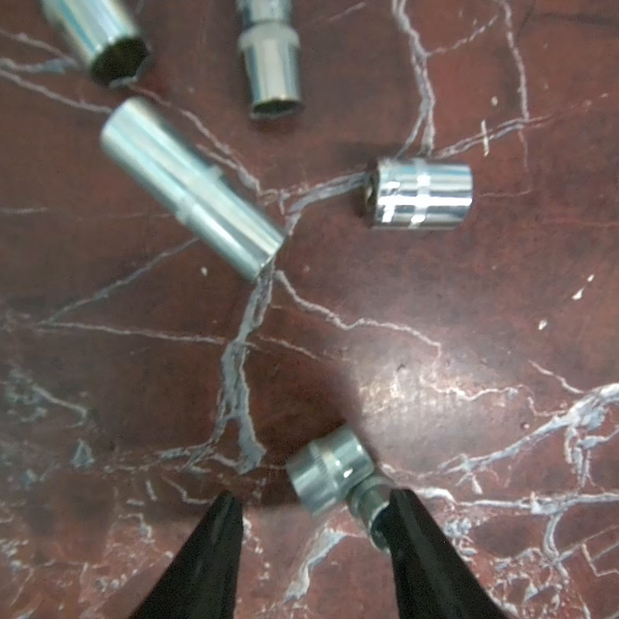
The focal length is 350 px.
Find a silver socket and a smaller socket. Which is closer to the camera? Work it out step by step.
Silver socket: at (145, 145), depth ≈ 8.2 cm
Smaller socket: at (334, 462), depth ≈ 10.3 cm
Comparison: 8.2 < 10.3
Closer to the camera: silver socket
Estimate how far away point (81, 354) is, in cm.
10.3
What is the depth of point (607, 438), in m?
0.130
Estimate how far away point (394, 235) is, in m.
0.108
